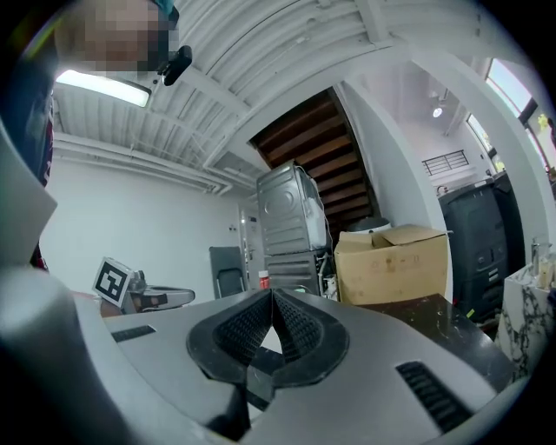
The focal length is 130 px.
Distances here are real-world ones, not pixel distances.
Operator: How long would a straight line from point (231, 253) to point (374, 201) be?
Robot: Around 2.66 m
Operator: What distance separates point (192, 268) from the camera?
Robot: Around 1.76 m
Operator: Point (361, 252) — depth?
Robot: Around 0.53 m
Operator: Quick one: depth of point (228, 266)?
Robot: Around 2.09 m
